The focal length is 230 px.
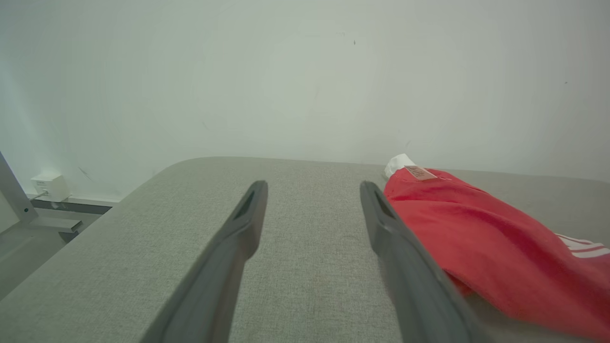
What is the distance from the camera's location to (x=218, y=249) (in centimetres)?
7.2

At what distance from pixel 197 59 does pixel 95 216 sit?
0.680 metres

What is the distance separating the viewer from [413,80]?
0.580 m

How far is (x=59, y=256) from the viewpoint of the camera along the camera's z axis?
0.269 metres

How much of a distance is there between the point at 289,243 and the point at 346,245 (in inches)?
2.65

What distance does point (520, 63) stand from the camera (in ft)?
1.797

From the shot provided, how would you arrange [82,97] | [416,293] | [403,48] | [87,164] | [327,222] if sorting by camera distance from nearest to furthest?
[416,293]
[327,222]
[403,48]
[82,97]
[87,164]

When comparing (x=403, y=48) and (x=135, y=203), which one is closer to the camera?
(x=135, y=203)

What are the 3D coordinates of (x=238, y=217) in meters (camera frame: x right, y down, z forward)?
(-0.025, 0.014, 0.086)

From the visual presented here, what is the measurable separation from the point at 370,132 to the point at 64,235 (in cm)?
100.1

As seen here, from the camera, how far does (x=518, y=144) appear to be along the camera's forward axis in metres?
0.632

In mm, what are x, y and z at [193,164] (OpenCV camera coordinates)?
(-237, -33, 490)

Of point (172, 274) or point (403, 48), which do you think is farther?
point (403, 48)

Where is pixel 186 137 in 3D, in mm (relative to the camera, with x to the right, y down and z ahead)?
(-351, -127, 680)

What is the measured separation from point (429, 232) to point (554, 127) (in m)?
0.733

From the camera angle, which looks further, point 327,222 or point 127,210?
point 127,210

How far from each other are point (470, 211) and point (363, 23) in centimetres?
50.7

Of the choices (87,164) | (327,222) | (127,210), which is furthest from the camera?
(87,164)

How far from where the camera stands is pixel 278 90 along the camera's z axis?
609 mm

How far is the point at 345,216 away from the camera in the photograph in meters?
0.315

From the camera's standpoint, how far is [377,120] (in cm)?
62.8

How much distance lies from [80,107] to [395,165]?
890 millimetres

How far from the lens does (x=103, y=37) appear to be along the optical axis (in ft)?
1.893
